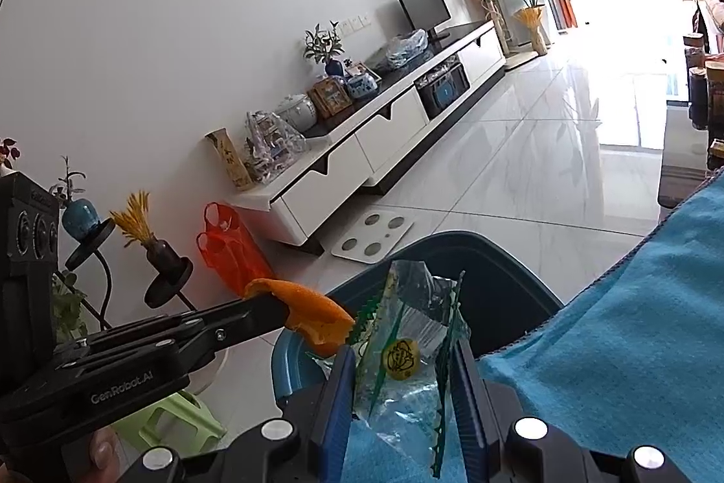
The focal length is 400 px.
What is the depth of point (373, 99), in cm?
170.2
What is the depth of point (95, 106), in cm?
110.1
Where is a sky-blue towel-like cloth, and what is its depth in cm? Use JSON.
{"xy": [719, 361], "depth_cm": 10.9}
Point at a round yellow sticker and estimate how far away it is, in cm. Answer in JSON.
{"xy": [403, 361], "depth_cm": 12.0}
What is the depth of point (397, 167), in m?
1.87
